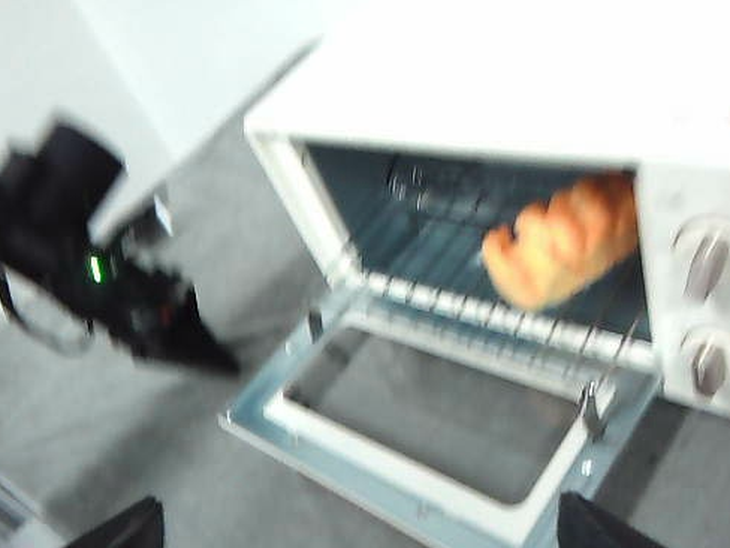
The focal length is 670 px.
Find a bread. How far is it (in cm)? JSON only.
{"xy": [566, 243], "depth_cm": 40.1}
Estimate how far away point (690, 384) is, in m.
0.403
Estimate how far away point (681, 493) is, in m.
0.415
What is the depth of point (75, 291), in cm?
51.7
